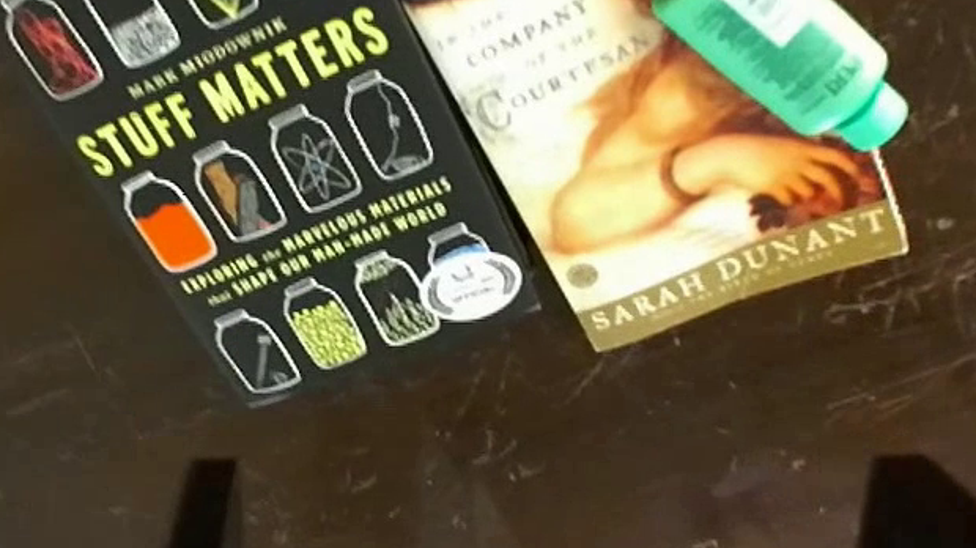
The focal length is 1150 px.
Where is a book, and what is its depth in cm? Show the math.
Position in the image: (197, 27)
Edges: (100, 199), (423, 47)
Apparent size = sqrt((423 - 100)^2 + (199 - 47)^2) = 357 px
Physical size ≈ 14.4 cm
Distance from the camera = focal length * physical size / apparent size = 1150 * 14.4 / 357 = 46.4 cm
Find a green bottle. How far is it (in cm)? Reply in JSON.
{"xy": [743, 7], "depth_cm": 38.3}
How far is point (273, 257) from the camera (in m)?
0.48
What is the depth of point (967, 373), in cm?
53.0
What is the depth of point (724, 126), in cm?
43.9
